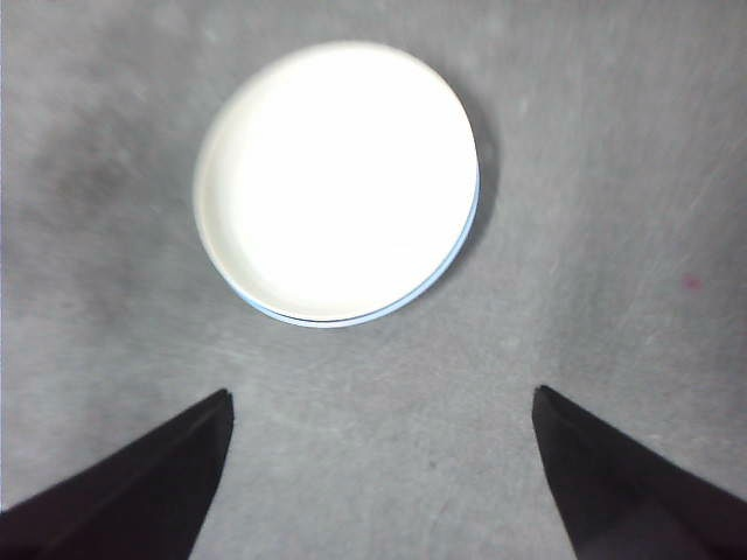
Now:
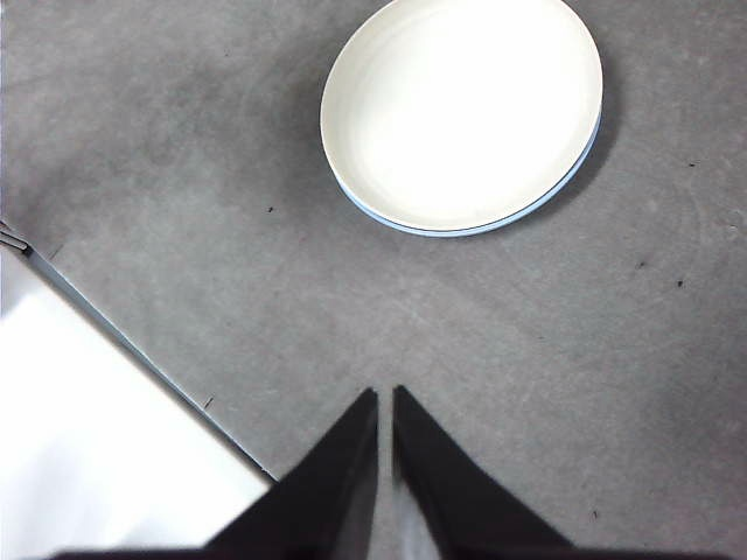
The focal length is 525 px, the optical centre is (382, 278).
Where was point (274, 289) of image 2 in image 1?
[92, 382]
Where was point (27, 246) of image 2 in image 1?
out of view
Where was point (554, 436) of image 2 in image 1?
[380, 411]
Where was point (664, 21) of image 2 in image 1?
[360, 23]
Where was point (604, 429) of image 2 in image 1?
[417, 388]
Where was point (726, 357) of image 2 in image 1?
[490, 287]
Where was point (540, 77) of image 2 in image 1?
[271, 103]
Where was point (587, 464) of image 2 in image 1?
[413, 424]
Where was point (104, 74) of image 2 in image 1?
out of view
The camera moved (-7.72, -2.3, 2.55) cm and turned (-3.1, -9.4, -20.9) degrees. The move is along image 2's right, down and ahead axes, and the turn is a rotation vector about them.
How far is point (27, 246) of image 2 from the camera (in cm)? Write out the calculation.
In image 1: out of view, so can't triangulate
Estimated depth ≈ 48.9 cm
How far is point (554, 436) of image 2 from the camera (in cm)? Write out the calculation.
In image 1: (380, 411)
Lens distortion: small
Corrected for the turn = (380, 411) rotated by (3.1, 9.4, 20.9) degrees = (422, 388)
Shift in x = 422 - 554 = -132 px
Pixels from centre = 422 - 382 = 40 px
Depth = (focal length · move right - pixels from centre · move ahead) / shift = (525 · (-7.72) - 40 · 2.55) / (-132) = (-4053 - 102) / (-132) = -4155 / (-132) = 31.5 cm
